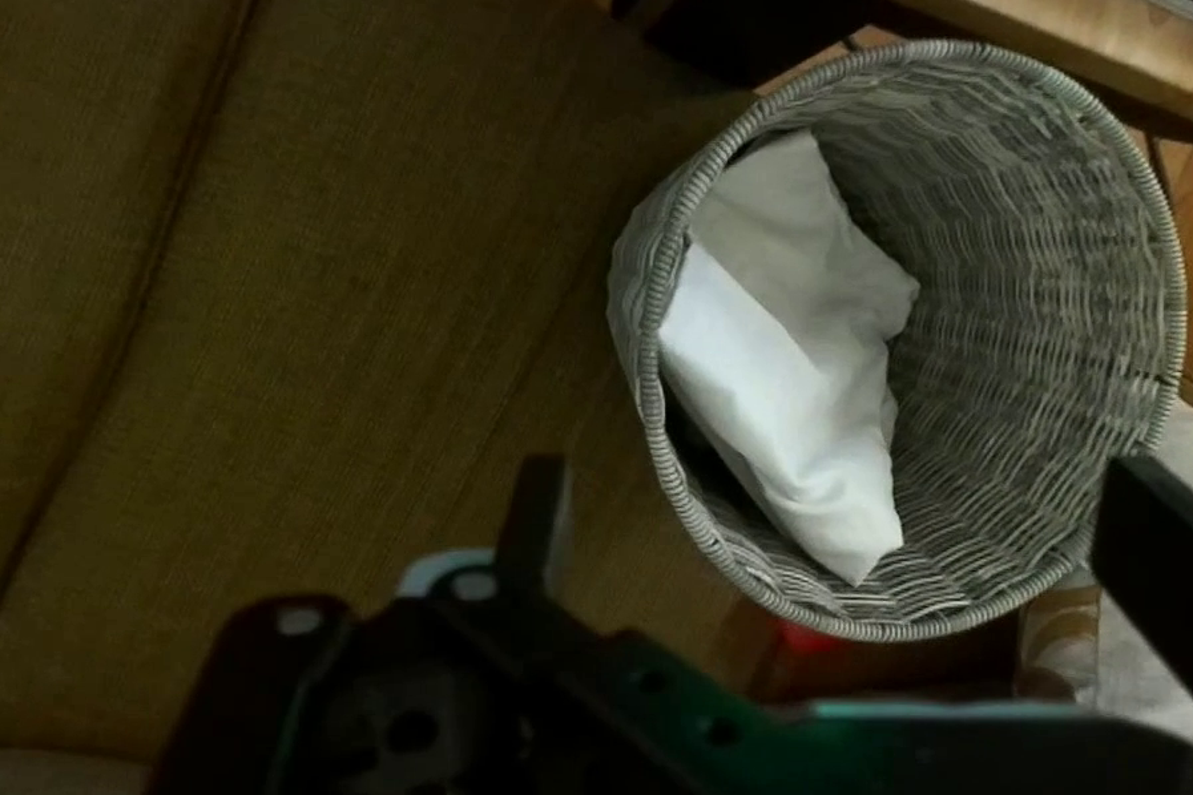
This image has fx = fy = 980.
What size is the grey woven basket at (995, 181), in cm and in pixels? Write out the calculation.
Real size: about 27.7 cm
Opposite edges: (821, 67), (1003, 613)
Apparent size = sqrt((1003 - 821)^2 + (613 - 67)^2) = 576 px
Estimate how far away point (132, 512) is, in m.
0.64
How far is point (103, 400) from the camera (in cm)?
63.4
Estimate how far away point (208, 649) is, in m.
0.66
